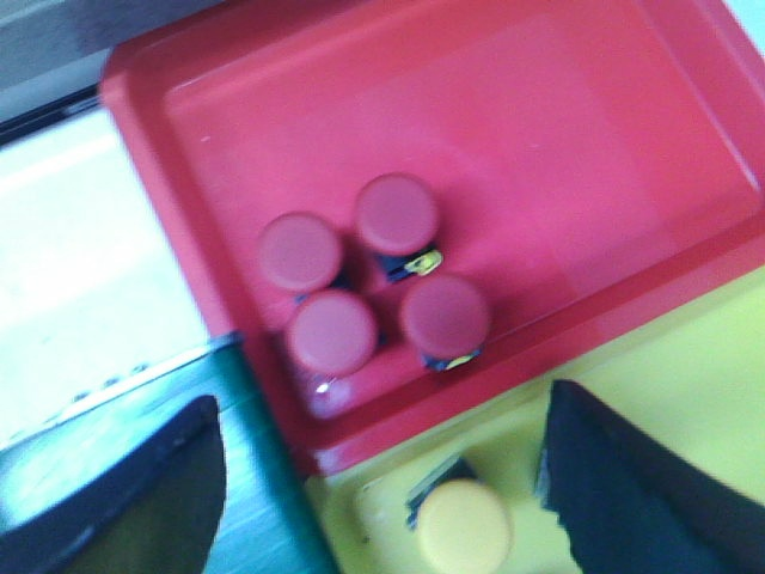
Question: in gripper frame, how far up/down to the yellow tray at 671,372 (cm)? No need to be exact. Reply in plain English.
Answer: The TCP, moving up or down in the gripper's frame to center on the yellow tray at 671,372, needs to go 9 centimetres down.

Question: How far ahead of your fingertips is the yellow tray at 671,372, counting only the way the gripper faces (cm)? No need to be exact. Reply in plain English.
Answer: The remaining forward travel before the fingers are even with the yellow tray at 671,372 is 18 centimetres.

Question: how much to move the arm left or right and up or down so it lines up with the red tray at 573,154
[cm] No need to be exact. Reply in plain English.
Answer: The alignment correction needed for the red tray at 573,154 in the gripper's own frame is 11 centimetres to the right and 2 centimetres up.

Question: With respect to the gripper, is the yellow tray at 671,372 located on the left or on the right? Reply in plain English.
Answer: To line up with the yellow tray at 671,372, the gripper must shift right.

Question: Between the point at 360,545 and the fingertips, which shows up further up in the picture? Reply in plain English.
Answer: The fingertips are further up in the picture.

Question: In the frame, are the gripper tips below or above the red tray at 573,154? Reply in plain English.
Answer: The gripper tips appear below the red tray at 573,154 in the frame.

